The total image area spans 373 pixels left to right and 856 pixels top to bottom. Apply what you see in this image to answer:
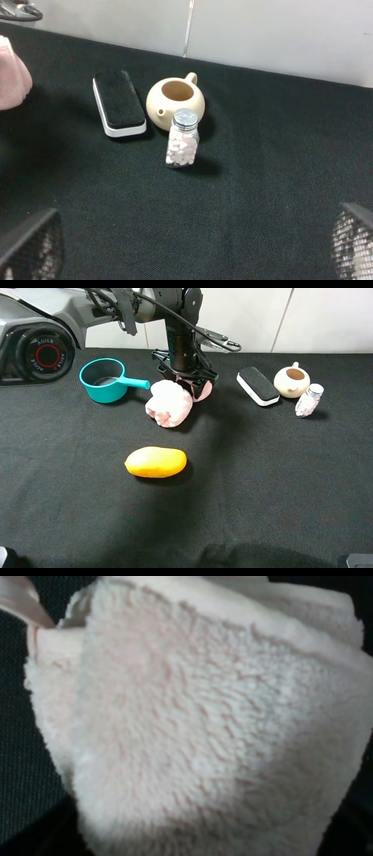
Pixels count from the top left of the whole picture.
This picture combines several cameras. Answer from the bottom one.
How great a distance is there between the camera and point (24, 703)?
6.03 inches

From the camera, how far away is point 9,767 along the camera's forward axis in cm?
16.1

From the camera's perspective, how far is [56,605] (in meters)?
0.144

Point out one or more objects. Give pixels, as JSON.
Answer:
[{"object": "plush", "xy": [192, 721]}]

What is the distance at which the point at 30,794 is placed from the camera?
0.164m

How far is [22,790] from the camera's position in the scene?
0.536 ft

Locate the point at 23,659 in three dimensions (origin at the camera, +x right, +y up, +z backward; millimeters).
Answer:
(-68, 23, -149)

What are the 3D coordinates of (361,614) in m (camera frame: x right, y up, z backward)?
(0.069, 0.039, -0.140)

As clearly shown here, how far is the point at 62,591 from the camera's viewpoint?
5.60 inches

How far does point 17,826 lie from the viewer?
0.548 feet

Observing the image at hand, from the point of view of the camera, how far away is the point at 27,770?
0.161 m
